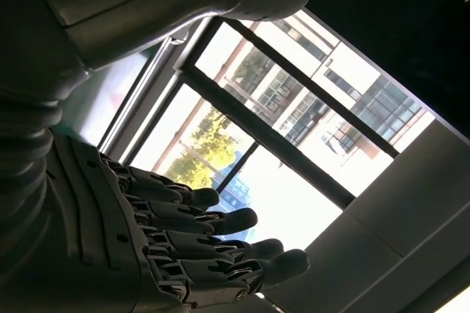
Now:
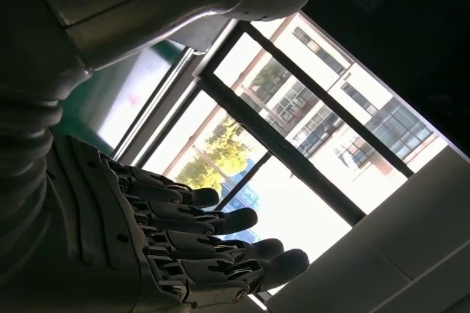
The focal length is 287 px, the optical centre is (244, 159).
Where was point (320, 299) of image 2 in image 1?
[315, 283]
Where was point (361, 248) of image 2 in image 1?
[352, 230]
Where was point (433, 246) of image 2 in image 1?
[422, 223]
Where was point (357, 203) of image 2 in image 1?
[347, 186]
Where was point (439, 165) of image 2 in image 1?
[423, 145]
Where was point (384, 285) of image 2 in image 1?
[377, 265]
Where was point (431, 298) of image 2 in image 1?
[422, 273]
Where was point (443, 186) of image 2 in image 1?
[428, 165]
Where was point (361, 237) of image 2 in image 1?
[352, 219]
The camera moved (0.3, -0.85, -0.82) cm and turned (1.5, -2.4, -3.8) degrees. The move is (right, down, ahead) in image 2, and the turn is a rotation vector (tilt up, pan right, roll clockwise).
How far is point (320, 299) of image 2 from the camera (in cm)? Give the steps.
Same point in image 1: (315, 283)
Lens distortion: small
Corrected for the turn = (315, 283) rotated by (-1.5, 2.4, 3.8) degrees = (320, 298)
Disparity in y = 298 − 299 = -1 px, too small to triangulate
Estimated depth ≈ 258.6 cm
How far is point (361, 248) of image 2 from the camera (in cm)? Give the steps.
Same point in image 1: (352, 230)
Lens distortion: small
Corrected for the turn = (352, 230) rotated by (-1.5, 2.4, 3.8) degrees = (361, 247)
Disparity in y = 247 − 248 = -1 px, too small to triangulate
Estimated depth ≈ 243.5 cm
